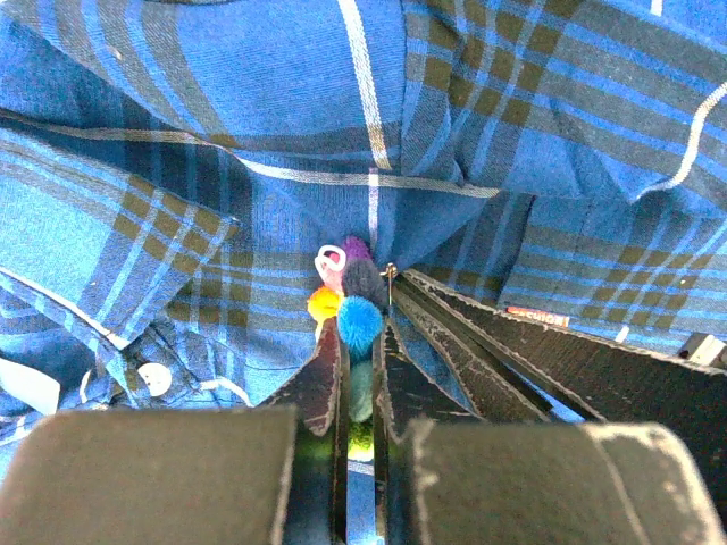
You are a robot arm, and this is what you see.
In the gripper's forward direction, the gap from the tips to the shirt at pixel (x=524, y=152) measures 0.8in.
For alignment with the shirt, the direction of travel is right.
